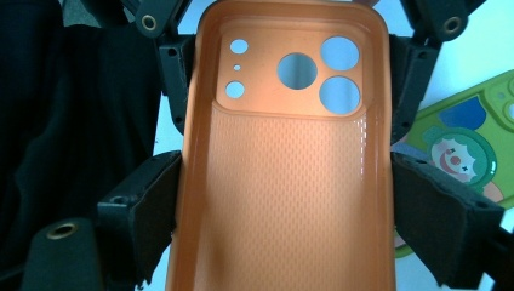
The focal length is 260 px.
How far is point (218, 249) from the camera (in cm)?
8.4
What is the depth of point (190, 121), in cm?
8.7
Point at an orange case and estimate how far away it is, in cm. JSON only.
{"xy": [284, 210], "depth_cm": 8.7}
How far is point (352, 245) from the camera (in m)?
0.084
